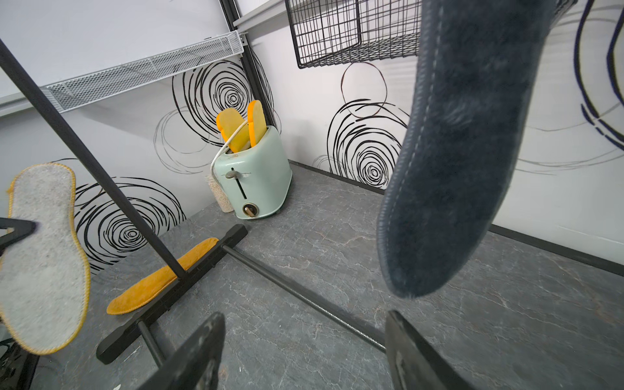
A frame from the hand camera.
> What is the distance between the camera and the spot at (331, 26)? Use centimetres. Digits only.
45.5
> Of the spot at (140, 365) and the spot at (61, 94), which is a longer way from the camera?
spot at (61, 94)
> The spot at (390, 90) is how far from the camera? Use centimetres. Digits only.
44.5
> Figure out whether the spot at (52, 301) or the spot at (158, 230) is nearer the camera.
spot at (52, 301)
> What's the range from the camera to the spot at (79, 364)? Use centimetres. Digits only.
37.8
> What's the as-the-crow-flies distance from the spot at (140, 365) to the spot at (61, 94)? Use centimetres. Digits only.
54.7
